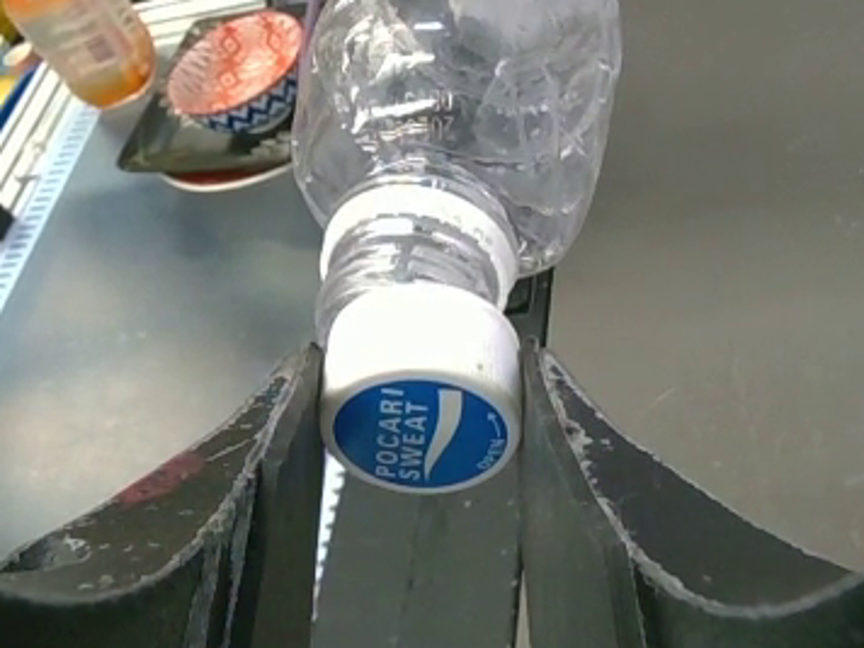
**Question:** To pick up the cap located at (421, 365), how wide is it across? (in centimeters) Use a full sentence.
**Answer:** The real-world width of the cap located at (421, 365) is close to 2.7 centimeters.

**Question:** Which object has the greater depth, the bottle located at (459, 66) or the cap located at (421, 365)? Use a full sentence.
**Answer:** Of the bottle located at (459, 66) and the cap located at (421, 365), the one farther from the camera is the bottle.

